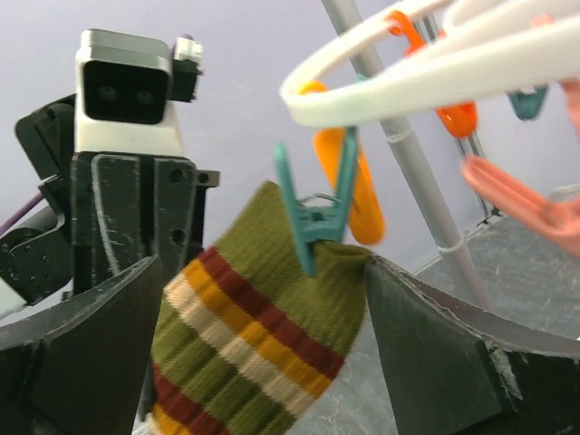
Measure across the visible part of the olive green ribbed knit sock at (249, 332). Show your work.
Real span: about 7.6 cm
Edges: (174, 278), (326, 387)
Apparent span = sqrt((326 - 174)^2 + (387 - 278)^2) = 187 px
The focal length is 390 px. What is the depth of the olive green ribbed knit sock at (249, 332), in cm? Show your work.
Depth = focal length * real span / apparent span = 390 * 7.6 / 187 = 15.9 cm
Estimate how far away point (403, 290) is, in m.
0.11
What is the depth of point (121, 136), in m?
0.22
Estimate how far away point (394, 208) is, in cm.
78.8
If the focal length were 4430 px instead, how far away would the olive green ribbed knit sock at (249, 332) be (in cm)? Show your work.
Depth = focal length * real span / apparent span = 4430 * 7.6 / 187 = 180.0 cm
